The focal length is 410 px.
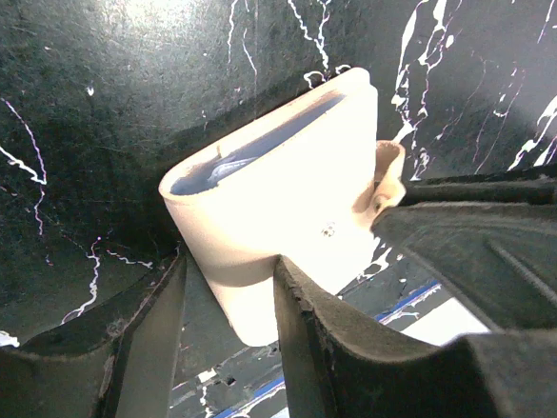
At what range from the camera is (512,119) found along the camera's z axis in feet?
0.80

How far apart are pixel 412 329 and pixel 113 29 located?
1.238ft

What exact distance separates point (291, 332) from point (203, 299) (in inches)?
3.26

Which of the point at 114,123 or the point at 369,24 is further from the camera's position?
the point at 369,24

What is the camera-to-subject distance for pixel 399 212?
5.71 inches

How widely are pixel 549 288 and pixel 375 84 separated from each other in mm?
87

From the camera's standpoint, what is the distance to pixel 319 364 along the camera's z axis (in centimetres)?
6.7

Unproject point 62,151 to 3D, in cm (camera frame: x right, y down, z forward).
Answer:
(-5.3, -1.4, 9.6)

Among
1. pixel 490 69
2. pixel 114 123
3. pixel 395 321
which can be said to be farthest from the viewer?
pixel 395 321

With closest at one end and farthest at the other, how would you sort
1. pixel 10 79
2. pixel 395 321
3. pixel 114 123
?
pixel 10 79 < pixel 114 123 < pixel 395 321

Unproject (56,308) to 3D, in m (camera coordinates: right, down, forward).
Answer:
(-0.071, 0.032, 0.125)

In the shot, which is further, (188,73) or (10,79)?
(188,73)

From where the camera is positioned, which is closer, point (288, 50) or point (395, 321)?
point (288, 50)

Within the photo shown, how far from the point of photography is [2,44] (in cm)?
7.6

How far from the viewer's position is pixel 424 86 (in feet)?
0.57

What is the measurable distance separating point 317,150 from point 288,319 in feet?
0.17

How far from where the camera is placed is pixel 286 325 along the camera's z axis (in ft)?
0.35

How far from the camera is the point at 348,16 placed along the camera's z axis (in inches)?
4.98

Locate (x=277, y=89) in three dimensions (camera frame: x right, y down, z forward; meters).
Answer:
(-0.001, -0.036, 0.127)

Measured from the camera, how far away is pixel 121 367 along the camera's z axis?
6.3 centimetres

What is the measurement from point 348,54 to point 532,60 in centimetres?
13.0

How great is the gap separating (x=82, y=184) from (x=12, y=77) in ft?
0.11

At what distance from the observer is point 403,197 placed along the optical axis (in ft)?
0.51
